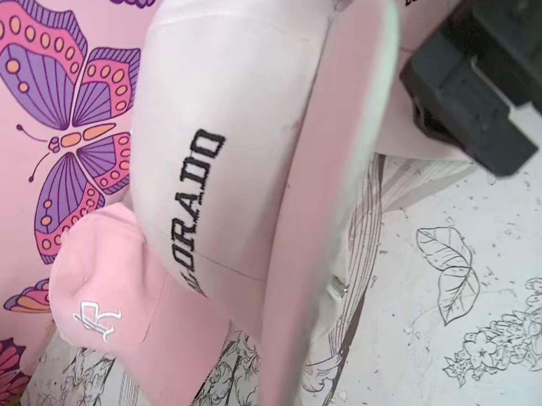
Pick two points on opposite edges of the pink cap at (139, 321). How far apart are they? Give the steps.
Real span: about 20.9 cm
Edges: (63, 236), (199, 389)
Span in the image = sqrt((199 - 63)^2 + (389 - 236)^2) = 205 px
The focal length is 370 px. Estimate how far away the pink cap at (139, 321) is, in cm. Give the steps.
Distance = focal length * real span / span in the image = 370 * 20.9 / 205 = 37.7 cm
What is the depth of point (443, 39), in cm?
15.7
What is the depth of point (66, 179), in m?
0.49
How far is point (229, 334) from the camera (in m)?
0.34
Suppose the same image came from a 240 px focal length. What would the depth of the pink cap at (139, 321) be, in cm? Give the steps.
Distance = focal length * real span / span in the image = 240 * 20.9 / 205 = 24.5 cm
